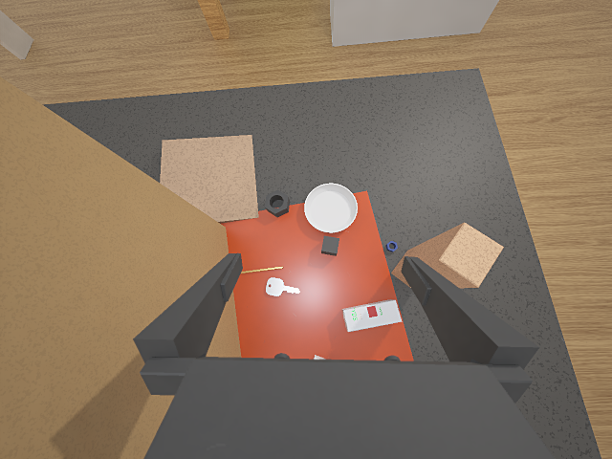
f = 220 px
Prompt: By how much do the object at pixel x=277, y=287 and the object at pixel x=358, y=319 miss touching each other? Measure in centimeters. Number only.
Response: 5.8

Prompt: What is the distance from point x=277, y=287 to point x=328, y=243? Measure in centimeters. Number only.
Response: 9.0

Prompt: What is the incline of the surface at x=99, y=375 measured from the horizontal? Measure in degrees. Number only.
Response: 90

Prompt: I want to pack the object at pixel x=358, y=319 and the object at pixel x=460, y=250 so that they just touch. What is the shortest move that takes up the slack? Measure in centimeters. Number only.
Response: 2.8

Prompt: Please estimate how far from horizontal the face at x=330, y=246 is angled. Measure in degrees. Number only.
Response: 1

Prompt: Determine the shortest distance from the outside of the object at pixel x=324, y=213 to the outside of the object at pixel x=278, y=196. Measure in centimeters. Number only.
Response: 2.4

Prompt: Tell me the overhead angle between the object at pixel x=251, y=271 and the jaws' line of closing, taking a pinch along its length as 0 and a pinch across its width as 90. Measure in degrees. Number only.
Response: 8

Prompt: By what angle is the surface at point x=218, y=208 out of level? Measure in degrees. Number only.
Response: 9

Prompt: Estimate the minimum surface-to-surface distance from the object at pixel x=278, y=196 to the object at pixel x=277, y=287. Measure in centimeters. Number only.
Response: 8.7

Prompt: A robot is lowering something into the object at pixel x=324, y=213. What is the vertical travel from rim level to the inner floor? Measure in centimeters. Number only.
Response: 0.9

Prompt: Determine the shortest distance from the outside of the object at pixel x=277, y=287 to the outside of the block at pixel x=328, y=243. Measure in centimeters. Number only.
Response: 5.7

